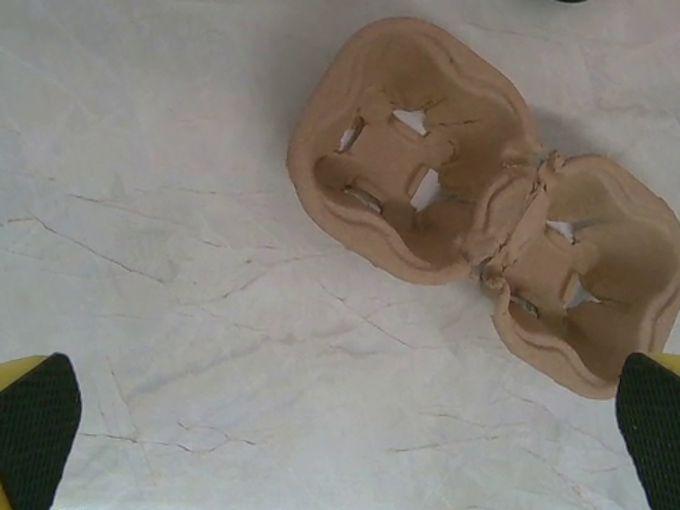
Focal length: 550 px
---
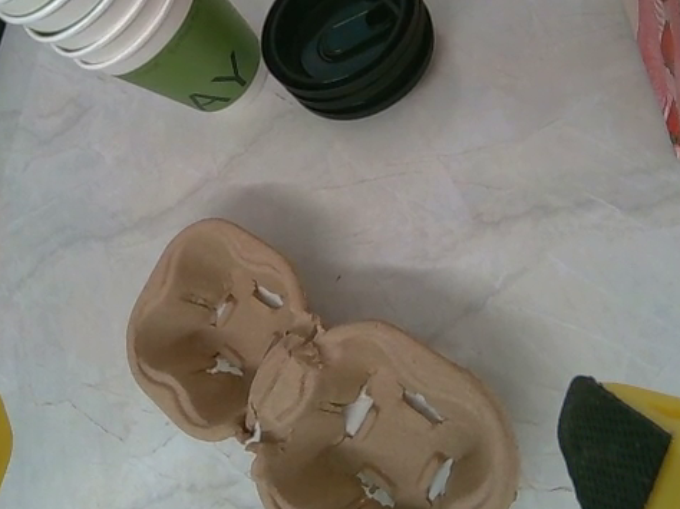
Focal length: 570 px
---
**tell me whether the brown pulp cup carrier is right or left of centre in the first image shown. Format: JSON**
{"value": "right"}

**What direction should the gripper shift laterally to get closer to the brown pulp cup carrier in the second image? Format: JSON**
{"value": "left"}

